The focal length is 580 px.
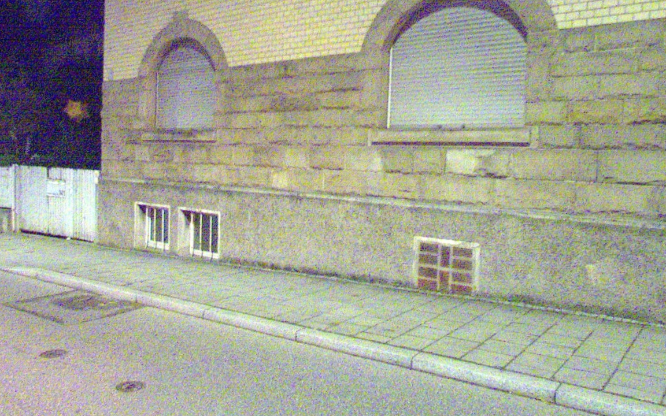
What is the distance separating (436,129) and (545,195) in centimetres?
136

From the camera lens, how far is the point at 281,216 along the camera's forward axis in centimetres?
793

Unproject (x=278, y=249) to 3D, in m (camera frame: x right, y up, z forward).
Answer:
(-0.75, -0.56, 7.98)

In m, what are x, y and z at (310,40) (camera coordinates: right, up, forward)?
(-0.30, 2.18, 7.57)

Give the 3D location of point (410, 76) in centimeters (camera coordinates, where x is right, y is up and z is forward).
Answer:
(92, 155, 703)

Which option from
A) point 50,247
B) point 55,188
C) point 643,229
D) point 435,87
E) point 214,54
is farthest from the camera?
point 55,188

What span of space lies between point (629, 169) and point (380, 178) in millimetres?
2576

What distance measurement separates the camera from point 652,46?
5401 millimetres

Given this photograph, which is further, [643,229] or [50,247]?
[50,247]

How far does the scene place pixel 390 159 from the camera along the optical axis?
23.0 feet

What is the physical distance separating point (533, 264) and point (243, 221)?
158 inches

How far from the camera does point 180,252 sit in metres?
9.23

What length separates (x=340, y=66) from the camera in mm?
7324

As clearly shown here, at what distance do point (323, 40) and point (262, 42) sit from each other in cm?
106

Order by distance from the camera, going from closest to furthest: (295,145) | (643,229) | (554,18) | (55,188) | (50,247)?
(643,229)
(554,18)
(295,145)
(50,247)
(55,188)

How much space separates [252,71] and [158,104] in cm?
251

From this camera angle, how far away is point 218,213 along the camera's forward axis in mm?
8661

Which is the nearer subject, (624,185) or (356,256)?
(624,185)

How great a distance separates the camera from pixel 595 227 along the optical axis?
18.9 feet

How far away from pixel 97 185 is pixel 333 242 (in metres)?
5.48

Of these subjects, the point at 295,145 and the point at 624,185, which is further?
the point at 295,145

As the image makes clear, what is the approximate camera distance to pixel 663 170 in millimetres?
5421

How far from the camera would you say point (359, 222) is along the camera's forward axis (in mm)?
7212
